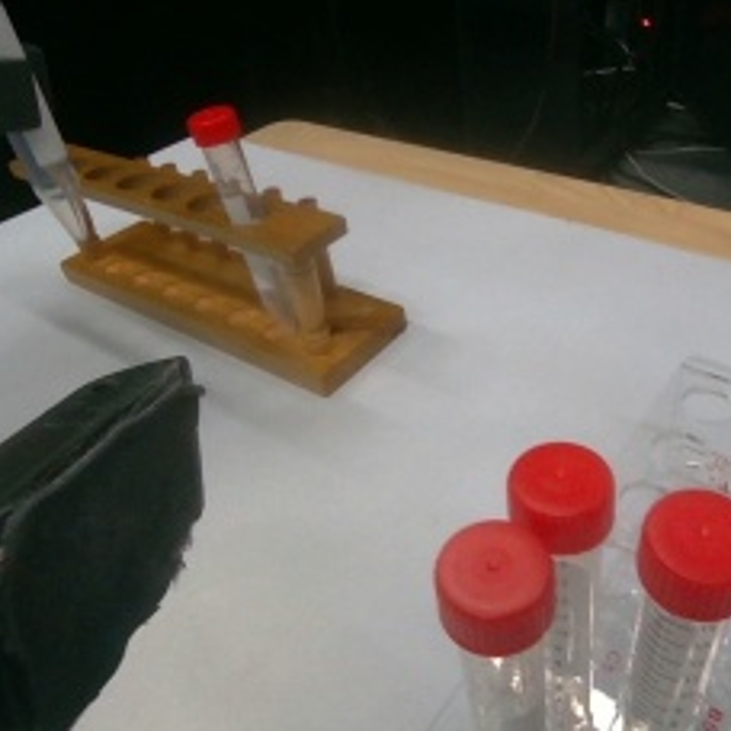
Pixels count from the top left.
the red cap at (559,485) real width	0.020 meters.
